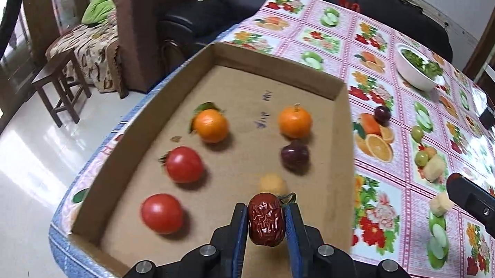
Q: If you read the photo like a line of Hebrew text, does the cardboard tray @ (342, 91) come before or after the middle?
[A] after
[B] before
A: [B] before
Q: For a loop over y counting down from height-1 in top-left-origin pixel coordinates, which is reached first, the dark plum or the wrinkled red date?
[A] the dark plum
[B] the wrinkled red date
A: [B] the wrinkled red date
